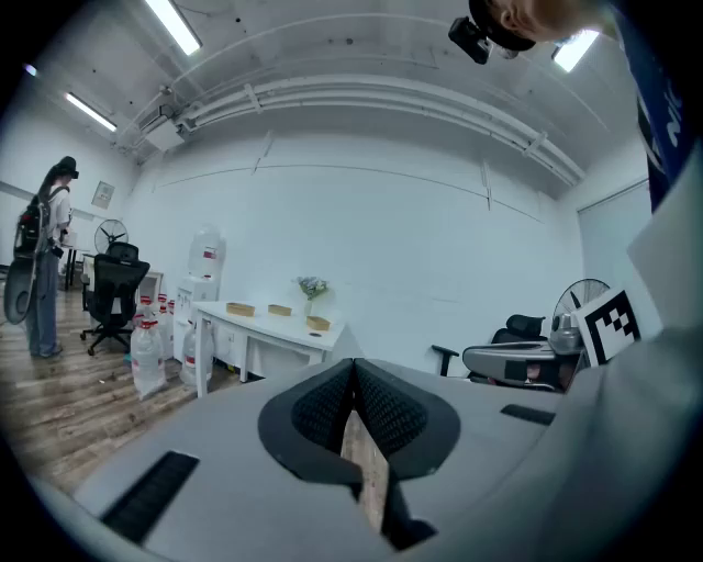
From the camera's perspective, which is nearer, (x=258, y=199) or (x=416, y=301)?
(x=416, y=301)

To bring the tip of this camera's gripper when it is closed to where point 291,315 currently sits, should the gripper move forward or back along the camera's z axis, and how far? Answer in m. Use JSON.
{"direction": "forward", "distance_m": 1.055}

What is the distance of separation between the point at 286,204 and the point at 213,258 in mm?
892

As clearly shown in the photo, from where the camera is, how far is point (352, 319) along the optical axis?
1.318m

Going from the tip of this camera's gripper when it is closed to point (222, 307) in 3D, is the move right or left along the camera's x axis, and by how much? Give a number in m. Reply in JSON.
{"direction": "left", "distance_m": 0.807}

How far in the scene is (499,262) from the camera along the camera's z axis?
1.272 m

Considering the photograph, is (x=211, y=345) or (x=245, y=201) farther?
(x=245, y=201)

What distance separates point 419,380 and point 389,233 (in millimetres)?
1391

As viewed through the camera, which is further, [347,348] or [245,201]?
[245,201]

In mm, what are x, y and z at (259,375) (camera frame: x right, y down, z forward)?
(-855, 909, 1323)

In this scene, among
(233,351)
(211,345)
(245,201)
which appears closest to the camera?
(211,345)

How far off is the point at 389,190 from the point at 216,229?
5.606ft

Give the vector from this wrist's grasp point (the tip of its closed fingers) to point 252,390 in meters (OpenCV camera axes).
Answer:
(-0.053, -0.002, -0.048)

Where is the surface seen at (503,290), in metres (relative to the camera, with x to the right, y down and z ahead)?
(1.446, 0.101, 1.246)

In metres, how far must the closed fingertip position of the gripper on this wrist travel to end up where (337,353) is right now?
1.320

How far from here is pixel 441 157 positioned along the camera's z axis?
1405mm

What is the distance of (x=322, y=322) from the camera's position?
1.038 meters

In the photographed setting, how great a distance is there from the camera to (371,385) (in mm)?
85

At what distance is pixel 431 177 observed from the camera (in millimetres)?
1386

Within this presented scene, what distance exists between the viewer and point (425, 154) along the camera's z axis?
1418 mm

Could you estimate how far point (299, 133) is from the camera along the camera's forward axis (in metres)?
1.543

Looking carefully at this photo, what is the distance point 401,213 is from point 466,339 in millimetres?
1251

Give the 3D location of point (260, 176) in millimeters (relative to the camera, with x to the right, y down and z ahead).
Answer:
(-978, -1131, 1511)

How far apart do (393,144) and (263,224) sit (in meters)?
1.585

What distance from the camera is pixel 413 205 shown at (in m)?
1.367

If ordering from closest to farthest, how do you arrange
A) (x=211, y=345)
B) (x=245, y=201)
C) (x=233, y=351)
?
(x=211, y=345) → (x=233, y=351) → (x=245, y=201)

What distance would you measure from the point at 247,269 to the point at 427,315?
165.8cm
